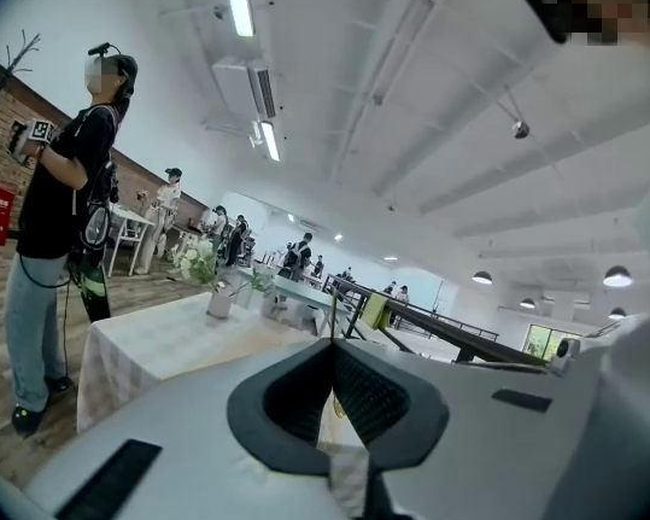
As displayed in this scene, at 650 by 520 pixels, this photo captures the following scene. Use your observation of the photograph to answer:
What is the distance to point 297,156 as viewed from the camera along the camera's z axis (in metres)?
3.213

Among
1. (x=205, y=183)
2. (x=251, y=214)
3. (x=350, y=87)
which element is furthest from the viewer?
(x=251, y=214)

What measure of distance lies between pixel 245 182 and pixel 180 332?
12.726 ft

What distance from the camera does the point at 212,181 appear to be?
3.023 m

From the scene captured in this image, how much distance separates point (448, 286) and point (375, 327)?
3.835 m

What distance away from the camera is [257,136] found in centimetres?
223.7

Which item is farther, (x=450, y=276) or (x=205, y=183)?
(x=450, y=276)

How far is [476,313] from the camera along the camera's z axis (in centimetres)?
382.9

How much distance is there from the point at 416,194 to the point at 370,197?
94.4cm

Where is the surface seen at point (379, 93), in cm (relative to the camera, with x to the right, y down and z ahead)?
(60.1, -181.0, 149.8)

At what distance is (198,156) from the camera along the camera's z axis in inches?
91.86

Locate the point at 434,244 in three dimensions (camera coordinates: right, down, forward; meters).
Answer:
(2.528, -0.344, 3.813)

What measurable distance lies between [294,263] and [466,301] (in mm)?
4254

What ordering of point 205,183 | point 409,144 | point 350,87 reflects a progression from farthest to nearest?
point 205,183
point 409,144
point 350,87

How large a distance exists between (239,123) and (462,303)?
6011 mm

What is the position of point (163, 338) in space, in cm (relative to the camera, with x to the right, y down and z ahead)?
(-37.2, 18.6, 32.0)

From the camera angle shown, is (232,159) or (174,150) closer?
(174,150)

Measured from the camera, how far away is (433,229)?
378.5cm

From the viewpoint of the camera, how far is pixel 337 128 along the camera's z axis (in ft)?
7.482

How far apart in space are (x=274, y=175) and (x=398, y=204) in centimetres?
275.5

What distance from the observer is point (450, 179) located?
2457mm

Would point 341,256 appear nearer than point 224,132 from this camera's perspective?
No

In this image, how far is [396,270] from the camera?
4.051 metres
